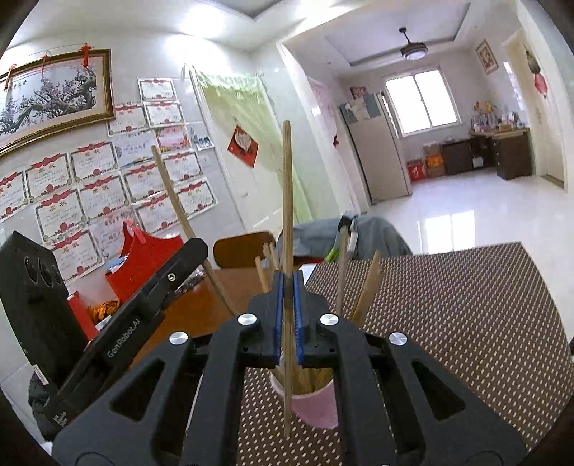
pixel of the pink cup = (x=315, y=405)
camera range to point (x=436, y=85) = 3.11 metres
